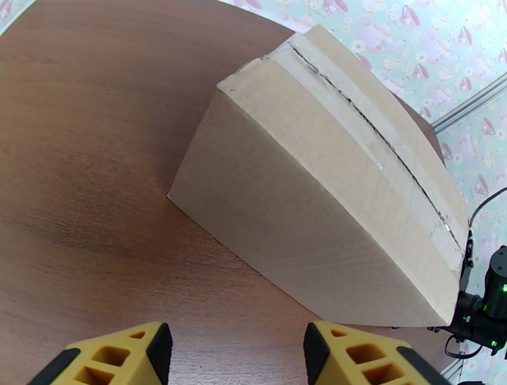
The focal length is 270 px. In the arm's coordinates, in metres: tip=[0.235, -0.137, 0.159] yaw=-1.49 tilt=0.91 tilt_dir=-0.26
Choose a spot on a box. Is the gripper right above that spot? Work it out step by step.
Box: at (329, 190)
Where the gripper would land: (173, 308)
Offset right in the image ≈ 0.039 m
Offset up in the image ≈ 0.060 m
Image right, in the arm's axes = (cos(yaw), sin(yaw)) = (cos(-1.49), sin(-1.49)) = (0.081, -0.997)
Image up, in the arm's axes = (-sin(yaw), cos(yaw)) = (0.997, 0.081)
Move = offset right · image right + offset up · image up = 0.039 · (0.081, -0.997) + 0.060 · (0.997, 0.081) = (0.063, -0.034) m
Target = tip + move = (0.235, -0.137) + (0.063, -0.034) = (0.298, -0.171) m
Distance to move = √(0.063² + (-0.034)²) = 0.072 m
Lined up (within 0.02 m)? 0.072 ≥ 0.02, so no
